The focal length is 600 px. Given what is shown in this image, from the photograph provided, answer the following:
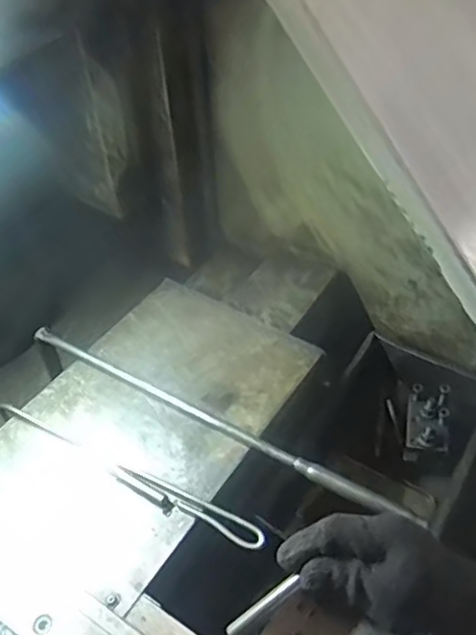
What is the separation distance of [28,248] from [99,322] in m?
0.199

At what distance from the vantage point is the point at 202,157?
41.48 inches

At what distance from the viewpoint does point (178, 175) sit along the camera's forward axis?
1.057m

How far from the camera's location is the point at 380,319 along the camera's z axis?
3.497ft

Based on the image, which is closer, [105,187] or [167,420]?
[167,420]

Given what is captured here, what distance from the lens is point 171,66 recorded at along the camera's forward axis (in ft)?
3.112

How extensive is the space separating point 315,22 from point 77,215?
2.706 feet

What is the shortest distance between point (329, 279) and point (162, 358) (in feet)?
1.075

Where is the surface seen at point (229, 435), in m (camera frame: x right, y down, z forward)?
(-0.010, 0.148, 0.745)

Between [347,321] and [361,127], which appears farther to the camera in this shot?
[347,321]

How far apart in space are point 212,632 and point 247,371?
1.071 feet

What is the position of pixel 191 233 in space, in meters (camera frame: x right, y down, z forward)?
(-0.088, -0.159, 1.142)

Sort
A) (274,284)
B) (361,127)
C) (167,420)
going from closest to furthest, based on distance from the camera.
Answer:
(361,127) → (167,420) → (274,284)

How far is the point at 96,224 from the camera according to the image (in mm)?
1101

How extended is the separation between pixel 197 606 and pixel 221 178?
69.2 cm

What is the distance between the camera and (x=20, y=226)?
3.560ft

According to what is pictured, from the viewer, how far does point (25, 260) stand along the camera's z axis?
112.3 cm

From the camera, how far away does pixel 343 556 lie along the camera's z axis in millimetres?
430

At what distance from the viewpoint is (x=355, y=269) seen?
103.1 centimetres

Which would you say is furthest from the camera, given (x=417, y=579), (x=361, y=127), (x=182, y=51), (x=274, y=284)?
(x=274, y=284)

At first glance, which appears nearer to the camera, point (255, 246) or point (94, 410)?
point (94, 410)

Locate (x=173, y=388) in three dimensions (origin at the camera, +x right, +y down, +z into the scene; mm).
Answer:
(-86, 94, 800)

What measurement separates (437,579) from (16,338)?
38.49 inches
